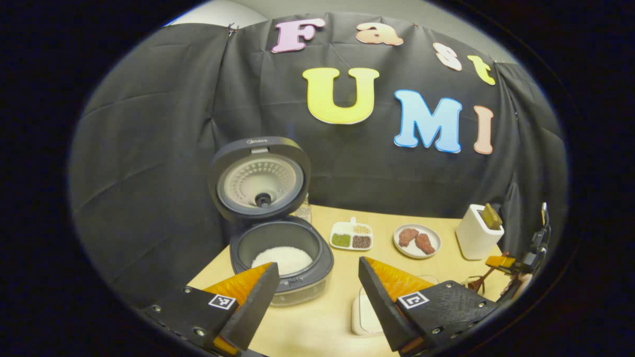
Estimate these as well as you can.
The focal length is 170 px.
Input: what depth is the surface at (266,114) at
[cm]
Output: 77.3 cm
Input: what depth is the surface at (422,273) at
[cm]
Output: 40.3 cm
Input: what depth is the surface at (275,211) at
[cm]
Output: 45.8 cm
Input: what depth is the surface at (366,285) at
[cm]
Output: 10.4 cm
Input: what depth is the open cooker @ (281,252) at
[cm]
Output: 47.3 cm
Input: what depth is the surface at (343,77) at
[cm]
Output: 62.4 cm
